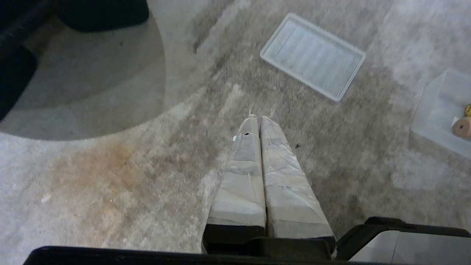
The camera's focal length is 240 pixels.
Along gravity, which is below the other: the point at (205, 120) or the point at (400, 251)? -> point at (205, 120)
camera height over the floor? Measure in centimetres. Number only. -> 63.9
